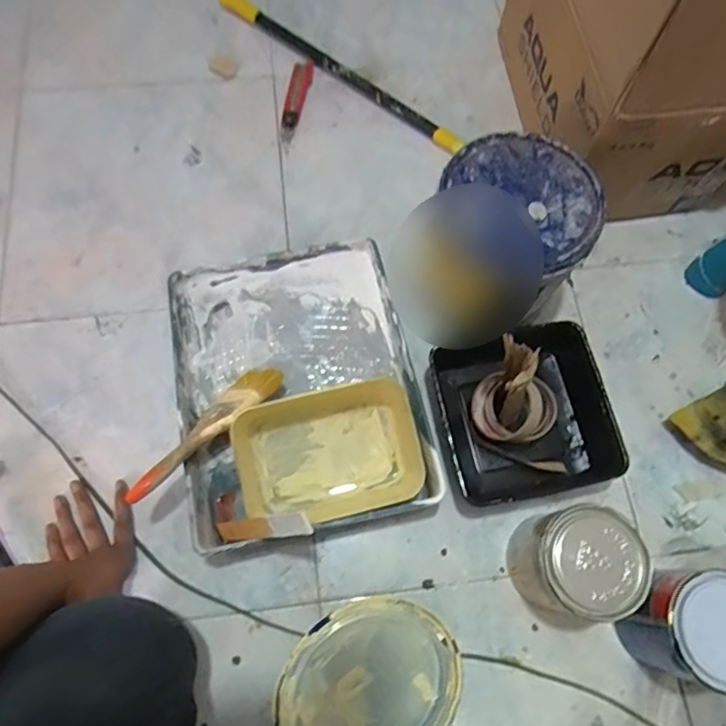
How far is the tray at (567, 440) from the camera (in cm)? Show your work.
Edges: (440, 440), (609, 398)
Physical span parallel to the image plane ≈ 21.2 cm
Apparent span = √((609 − 440)² + (440 − 398)²) = 174 px
Focal length ≈ 570 px
Distance from the camera = focal length × physical span ÷ apparent span = 570 × 21.2 ÷ 174 = 69.4 cm
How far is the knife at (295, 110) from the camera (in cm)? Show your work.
Edges: (309, 61), (285, 148)
Physical span parallel to the image plane ≈ 14.3 cm
Apparent span = √((309 − 285)² + (148 − 61)²) = 90 px
Distance from the camera = focal length × physical span ÷ apparent span = 570 × 14.3 ÷ 90 = 90.6 cm
